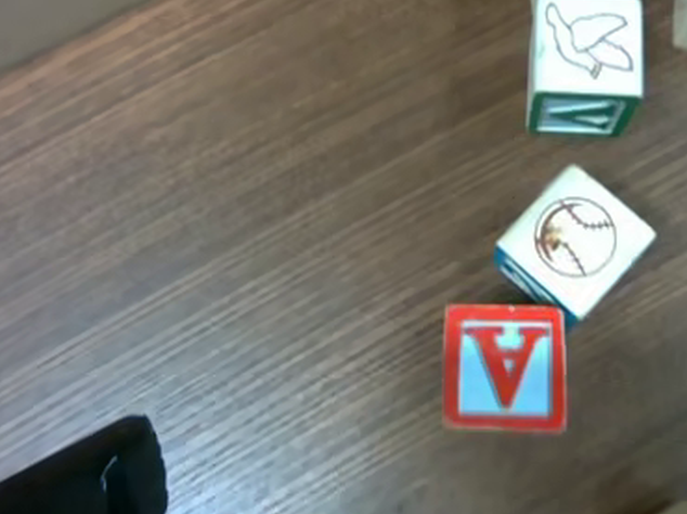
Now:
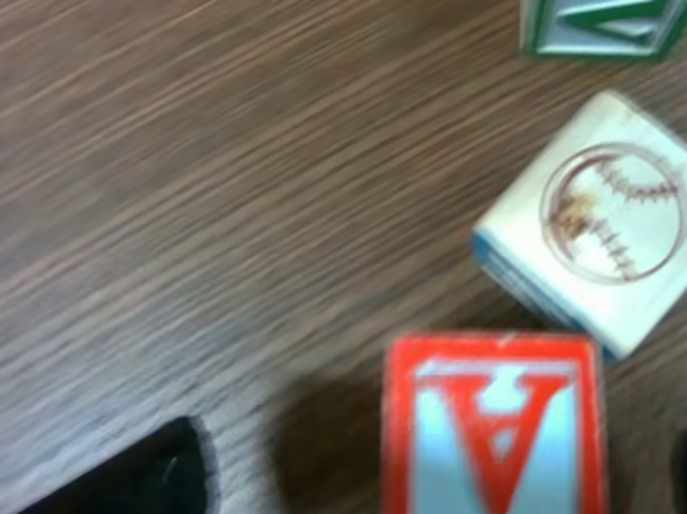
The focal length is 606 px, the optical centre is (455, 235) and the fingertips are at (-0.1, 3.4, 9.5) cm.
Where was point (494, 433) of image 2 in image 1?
[504, 360]
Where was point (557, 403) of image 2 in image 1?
[540, 344]
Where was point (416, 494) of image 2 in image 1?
[462, 392]
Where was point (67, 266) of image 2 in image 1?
[231, 264]
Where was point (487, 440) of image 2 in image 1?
[500, 364]
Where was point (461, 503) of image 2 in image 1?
[486, 397]
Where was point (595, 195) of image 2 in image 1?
[565, 226]
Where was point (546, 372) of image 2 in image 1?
[534, 327]
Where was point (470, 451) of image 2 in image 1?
[491, 370]
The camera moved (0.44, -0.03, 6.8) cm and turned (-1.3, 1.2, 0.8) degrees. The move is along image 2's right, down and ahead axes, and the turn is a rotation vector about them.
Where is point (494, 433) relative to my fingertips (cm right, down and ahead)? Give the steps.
In image 1: (504, 360)
Lens distortion: small
Without the rotation = (504, 360) rotated by (1.3, -1.2, -0.8) degrees = (493, 345)
Shift in y = 345 - 433 = -88 px
Pixels from centre = 345 - 235 = 110 px
Depth = (focal length * move down - pixels from centre * move ahead) / shift = (606 * (-0.03) - 110 * 6.8) / (-88) = (-18.18 - 748) / (-88) = -766.18 / (-88) = 8.7 cm
Right of the camera = (x - centre x) * depth / focal length = (494 - 455) * 8.7 / 606 = 0.6 cm
Down from the camera = (y - centre y) * depth / focal length = (433 - 235) * 8.7 / 606 = 2.8 cm
Offset = (right, down, depth) - fingertips = (0.6, 2.8, 8.7) - (-0.1, 3.4, 9.5) = (0.7, -0.6, -0.8) cm
Between the fingers? yes
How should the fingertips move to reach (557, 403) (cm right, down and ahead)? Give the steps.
In image 1: (540, 344)
Lens distortion: small
Without the rotation = (540, 344) rotated by (1.3, -1.2, -0.8) degrees = (528, 328)
Shift in y = 328 - 403 = -75 px
Pixels from centre = 328 - 235 = 93 px
Depth = (focal length * move down - pixels from centre * move ahead) / shift = (606 * (-0.03) - 93 * 6.8) / (-75) = (-18.18 - 632.4) / (-75) = -650.58 / (-75) = 8.7 cm
Right of the camera = (x - centre x) * depth / focal length = (557 - 455) * 8.7 / 606 = 1.5 cm
Down from the camera = (y - centre y) * depth / focal length = (403 - 235) * 8.7 / 606 = 2.4 cm
Offset = (right, down, depth) - fingertips = (1.5, 2.4, 8.7) - (-0.1, 3.4, 9.5) = (1.6, -1.0, -0.8) cm
Between the fingers? maybe
